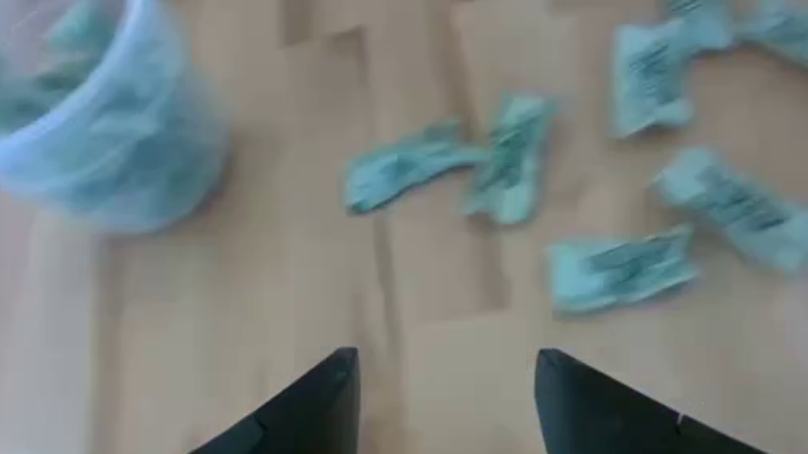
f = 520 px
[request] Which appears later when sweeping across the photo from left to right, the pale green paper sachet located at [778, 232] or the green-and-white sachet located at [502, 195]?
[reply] The pale green paper sachet.
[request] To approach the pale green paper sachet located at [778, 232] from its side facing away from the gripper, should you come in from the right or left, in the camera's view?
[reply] Right.
